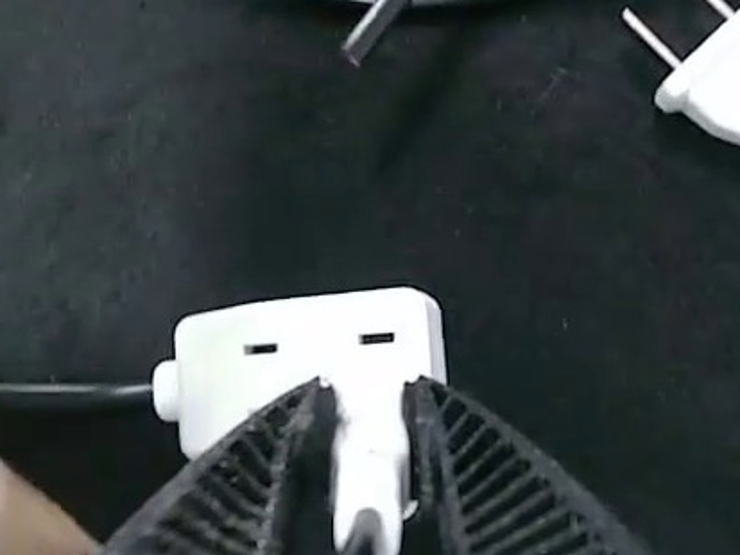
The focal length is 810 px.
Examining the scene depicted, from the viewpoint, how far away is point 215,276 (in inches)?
6.91

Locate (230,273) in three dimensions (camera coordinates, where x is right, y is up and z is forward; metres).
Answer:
(-0.029, 0.001, 0.175)

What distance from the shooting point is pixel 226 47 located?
18.1 cm

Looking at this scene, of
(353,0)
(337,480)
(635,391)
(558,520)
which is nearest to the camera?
(558,520)

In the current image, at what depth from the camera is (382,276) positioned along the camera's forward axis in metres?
0.17

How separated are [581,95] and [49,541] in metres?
0.14

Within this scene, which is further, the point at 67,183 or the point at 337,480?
the point at 67,183

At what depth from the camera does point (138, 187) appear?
183 millimetres

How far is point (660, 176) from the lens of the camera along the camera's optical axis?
0.15 meters

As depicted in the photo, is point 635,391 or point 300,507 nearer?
point 300,507

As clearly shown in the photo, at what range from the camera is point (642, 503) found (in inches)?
5.77

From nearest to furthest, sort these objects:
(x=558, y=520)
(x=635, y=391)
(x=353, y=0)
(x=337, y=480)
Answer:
(x=558, y=520) < (x=337, y=480) < (x=635, y=391) < (x=353, y=0)

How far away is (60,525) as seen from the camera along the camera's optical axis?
18.0cm

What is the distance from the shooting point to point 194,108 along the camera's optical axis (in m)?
0.18

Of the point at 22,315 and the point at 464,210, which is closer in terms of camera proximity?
the point at 464,210

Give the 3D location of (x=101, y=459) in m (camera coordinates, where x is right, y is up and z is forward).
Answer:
(-0.057, -0.039, 0.178)

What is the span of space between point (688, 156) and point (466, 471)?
7.9 centimetres

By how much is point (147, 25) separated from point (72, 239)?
0.05 meters

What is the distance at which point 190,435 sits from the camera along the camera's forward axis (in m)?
0.15

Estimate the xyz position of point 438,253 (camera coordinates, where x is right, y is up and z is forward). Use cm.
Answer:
(1.4, 0.5, 16.2)

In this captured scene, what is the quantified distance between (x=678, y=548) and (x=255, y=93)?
0.408 ft

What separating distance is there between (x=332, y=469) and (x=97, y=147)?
10.2cm
